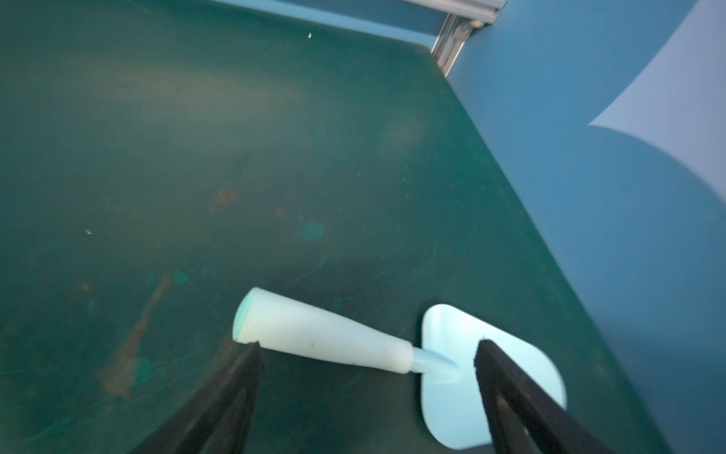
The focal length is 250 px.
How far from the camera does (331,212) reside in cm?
21.0

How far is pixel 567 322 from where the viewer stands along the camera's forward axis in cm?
21.6

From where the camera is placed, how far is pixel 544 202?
0.979ft

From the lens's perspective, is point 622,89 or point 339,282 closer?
point 339,282

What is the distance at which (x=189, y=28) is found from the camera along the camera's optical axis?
291 millimetres

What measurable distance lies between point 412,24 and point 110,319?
1.531 feet

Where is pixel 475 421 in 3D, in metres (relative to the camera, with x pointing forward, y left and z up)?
(0.148, -0.064, -0.116)

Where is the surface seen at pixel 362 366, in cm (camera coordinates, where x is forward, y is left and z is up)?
(15.6, 0.2, -9.1)

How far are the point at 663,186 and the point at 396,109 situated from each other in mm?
260

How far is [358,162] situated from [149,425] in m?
0.211

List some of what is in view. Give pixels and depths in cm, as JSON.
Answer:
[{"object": "pale blue shovel", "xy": [326, 333], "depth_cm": 14.0}]

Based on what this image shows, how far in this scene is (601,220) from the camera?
26.0 cm

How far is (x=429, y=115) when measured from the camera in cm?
33.0

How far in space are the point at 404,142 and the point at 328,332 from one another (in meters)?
0.207

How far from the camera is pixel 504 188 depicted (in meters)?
0.293

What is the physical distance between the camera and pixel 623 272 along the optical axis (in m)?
0.244

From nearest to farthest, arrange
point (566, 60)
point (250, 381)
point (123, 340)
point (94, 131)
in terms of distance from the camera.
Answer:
point (250, 381), point (123, 340), point (94, 131), point (566, 60)

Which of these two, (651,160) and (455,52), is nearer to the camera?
(651,160)
